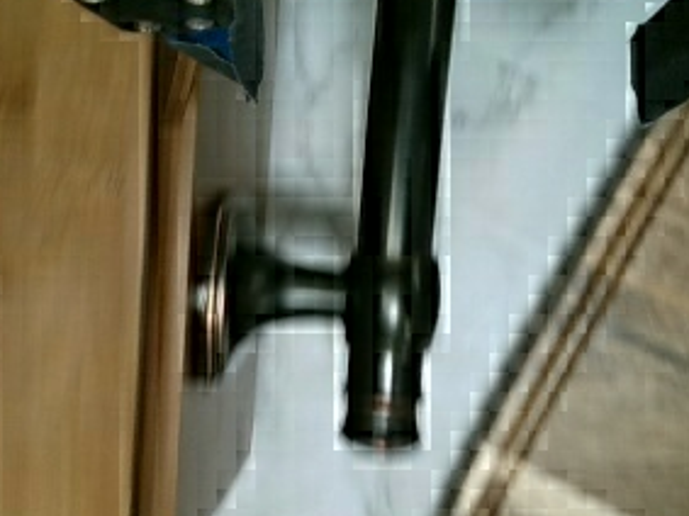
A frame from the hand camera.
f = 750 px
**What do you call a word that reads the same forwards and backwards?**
A palindrome

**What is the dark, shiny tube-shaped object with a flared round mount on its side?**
It looks like a dark metal handle or towel rail on a mounting post.

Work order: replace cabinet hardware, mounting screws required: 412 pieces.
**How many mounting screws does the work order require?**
The work order requires 412 pieces.

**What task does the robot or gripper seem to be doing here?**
It seems to be reaching toward a handle or rail, perhaps to grasp it.

**Where along the depth axis is pixel 500,432, counting from the camera? (in centimeters)**
about 27.8 centimeters

**Tell me how far it is between pixel 622,244 and the spot seen at 402,193. (in centimeters)**
about 10.1 centimeters

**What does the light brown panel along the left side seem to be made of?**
Wood, or something wood-look

